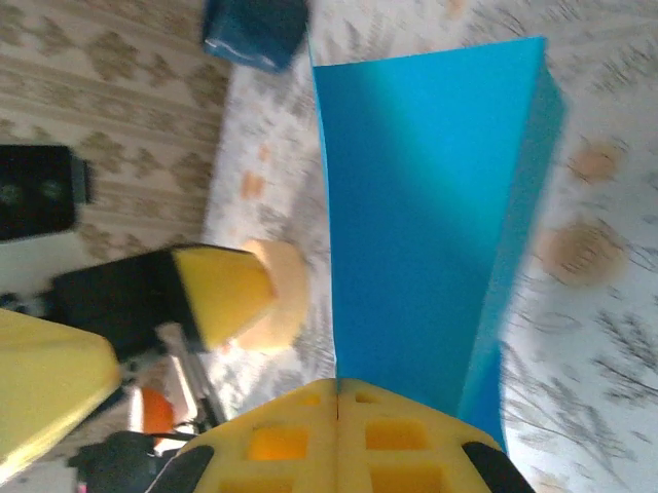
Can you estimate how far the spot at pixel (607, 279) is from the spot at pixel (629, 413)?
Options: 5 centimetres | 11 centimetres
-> 5 centimetres
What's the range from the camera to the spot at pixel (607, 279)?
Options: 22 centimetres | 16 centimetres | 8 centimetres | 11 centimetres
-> 16 centimetres
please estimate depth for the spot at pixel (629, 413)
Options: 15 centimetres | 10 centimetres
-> 15 centimetres
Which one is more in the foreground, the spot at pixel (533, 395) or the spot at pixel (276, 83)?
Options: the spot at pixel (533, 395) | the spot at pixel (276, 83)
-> the spot at pixel (533, 395)
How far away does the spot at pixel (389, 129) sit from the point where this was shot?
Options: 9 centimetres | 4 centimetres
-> 9 centimetres
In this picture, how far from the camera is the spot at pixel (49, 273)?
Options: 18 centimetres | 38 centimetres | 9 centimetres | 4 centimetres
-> 18 centimetres
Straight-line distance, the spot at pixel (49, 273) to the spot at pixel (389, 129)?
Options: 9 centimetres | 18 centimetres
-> 18 centimetres
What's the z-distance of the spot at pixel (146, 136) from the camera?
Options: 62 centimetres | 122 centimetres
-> 62 centimetres
